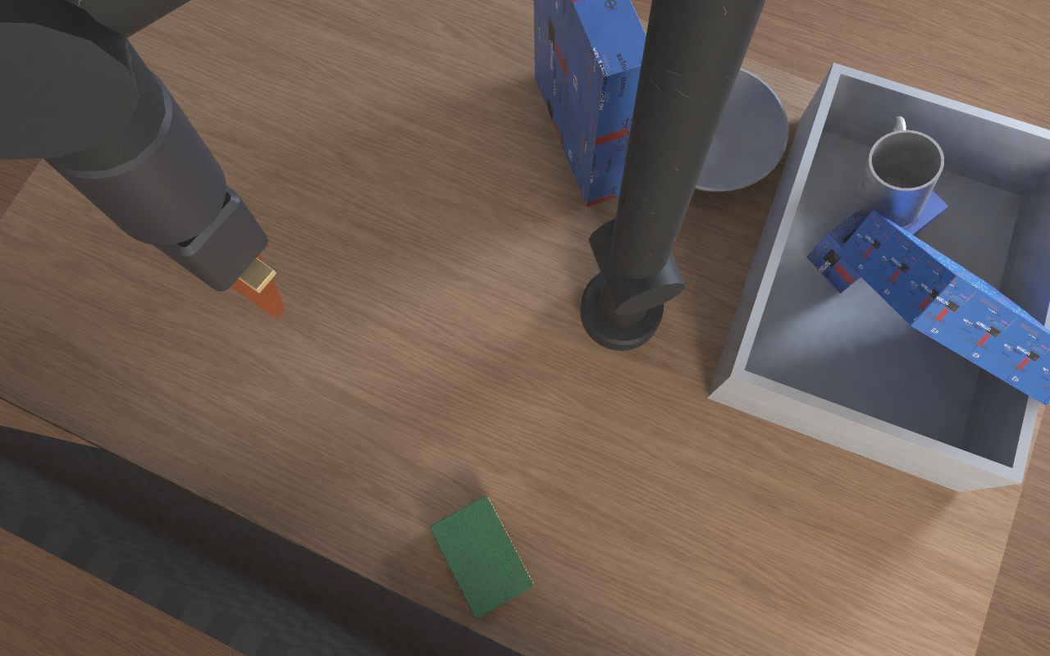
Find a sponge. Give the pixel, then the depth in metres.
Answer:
[481,557], 0.853 metres

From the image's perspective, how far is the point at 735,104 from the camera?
1013 millimetres

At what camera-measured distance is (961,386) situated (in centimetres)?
91.9

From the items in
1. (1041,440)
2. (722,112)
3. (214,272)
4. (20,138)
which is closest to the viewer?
(20,138)

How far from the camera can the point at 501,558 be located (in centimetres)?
85.2

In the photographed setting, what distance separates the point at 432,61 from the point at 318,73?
0.155 meters

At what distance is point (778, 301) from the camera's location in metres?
0.952

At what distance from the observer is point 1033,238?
0.913m

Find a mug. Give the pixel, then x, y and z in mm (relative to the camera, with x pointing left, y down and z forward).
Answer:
(900,169), at (-429, -182, 893)

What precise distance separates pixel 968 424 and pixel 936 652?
0.837 feet

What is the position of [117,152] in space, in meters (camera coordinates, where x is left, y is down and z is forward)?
(0.171, -0.074, 0.327)

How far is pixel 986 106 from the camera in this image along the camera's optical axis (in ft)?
6.527

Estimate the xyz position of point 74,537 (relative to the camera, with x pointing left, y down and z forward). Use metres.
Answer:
(0.426, 0.198, 0.738)

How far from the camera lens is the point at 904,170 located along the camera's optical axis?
892 mm

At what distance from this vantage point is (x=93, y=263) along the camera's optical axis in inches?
38.88

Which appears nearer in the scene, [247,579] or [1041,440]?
[247,579]

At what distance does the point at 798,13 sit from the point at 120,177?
210.3 cm

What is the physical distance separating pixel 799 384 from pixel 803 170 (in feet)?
0.813
